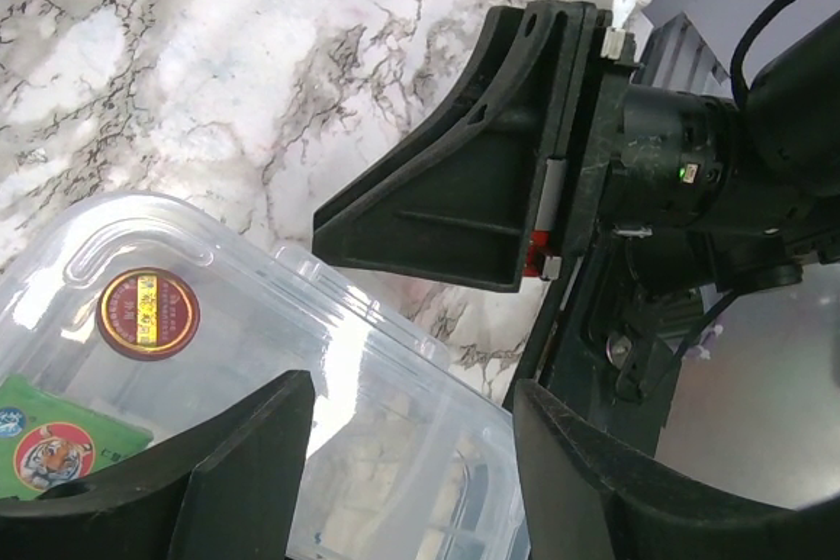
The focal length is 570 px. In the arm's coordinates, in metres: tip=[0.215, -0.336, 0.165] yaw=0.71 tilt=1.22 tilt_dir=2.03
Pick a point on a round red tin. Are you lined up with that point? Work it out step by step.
Round red tin: pixel (150, 312)
Going straight down, the gripper lands at: (365, 403)
Offset right in the image ≈ -0.060 m
Offset up in the image ≈ 0.020 m
Image right, in the arm's axes = (cos(yaw), sin(yaw)) = (cos(0.71), sin(0.71)) = (0.758, 0.652)
Image up, in the arm's axes = (-sin(yaw), cos(yaw)) = (-0.652, 0.758)
Move = offset right · image right + offset up · image up = -0.060 · (0.758, 0.652) + 0.020 · (-0.652, 0.758) = (-0.059, -0.024) m
Goal = tip + move = (0.215, -0.336) + (-0.059, -0.024) = (0.156, -0.360) m
Length of the move = √((-0.059)² + (-0.024)²) = 0.064 m
Lined up (within 0.02 m)? 0.064 ≥ 0.02, so no
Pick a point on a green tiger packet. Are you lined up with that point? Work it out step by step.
Green tiger packet: pixel (42, 446)
Going straight down, the gripper lands at: (365, 403)
Offset right in the image ≈ -0.078 m
Offset up in the image ≈ -0.014 m
Image right, in the arm's axes = (cos(yaw), sin(yaw)) = (cos(0.71), sin(0.71)) = (0.758, 0.652)
Image up, in the arm's axes = (-sin(yaw), cos(yaw)) = (-0.652, 0.758)
Move = offset right · image right + offset up · image up = -0.078 · (0.758, 0.652) + (-0.014) · (-0.652, 0.758) = (-0.050, -0.061) m
Goal = tip + move = (0.215, -0.336) + (-0.050, -0.061) = (0.165, -0.397) m
Length of the move = √((-0.050)² + (-0.061)²) = 0.079 m
Lined up (within 0.02 m)? 0.079 ≥ 0.02, so no
